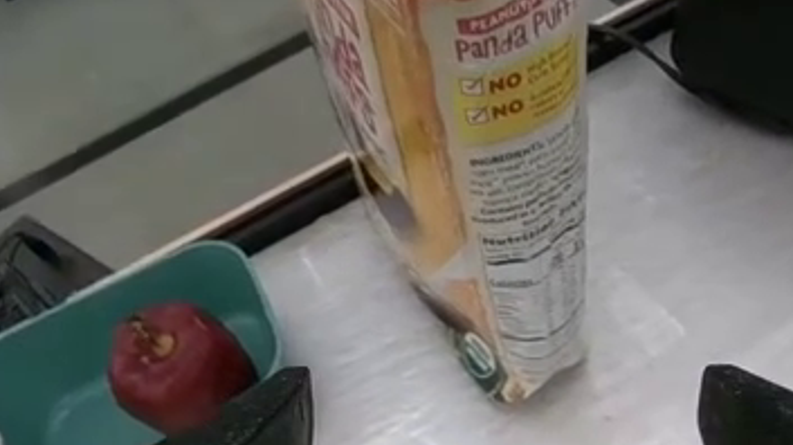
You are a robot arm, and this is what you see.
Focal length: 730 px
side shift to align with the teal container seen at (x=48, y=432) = 23 centimeters to the left
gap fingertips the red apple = 25 centimeters
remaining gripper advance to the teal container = 25 centimeters
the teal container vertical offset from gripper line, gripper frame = 16 centimeters down
